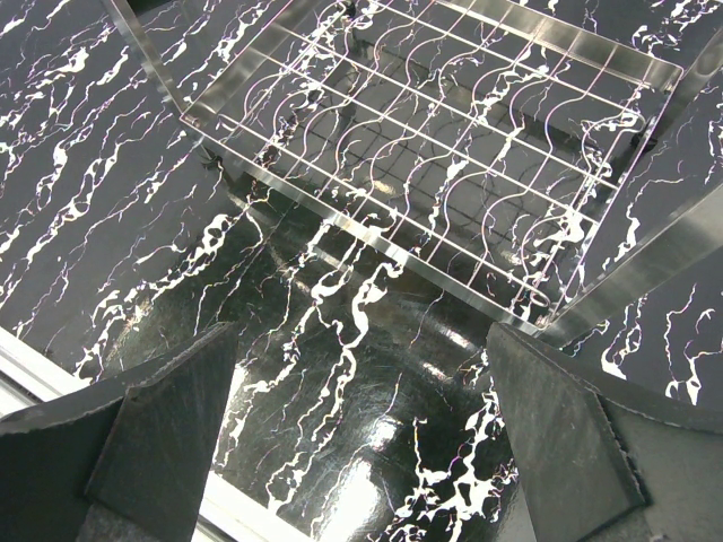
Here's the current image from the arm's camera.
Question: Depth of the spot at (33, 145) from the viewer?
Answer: 0.501 m

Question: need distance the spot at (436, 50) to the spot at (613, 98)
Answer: 0.202 m

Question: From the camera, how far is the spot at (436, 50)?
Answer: 0.511 m

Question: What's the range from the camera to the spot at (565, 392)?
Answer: 0.092 m

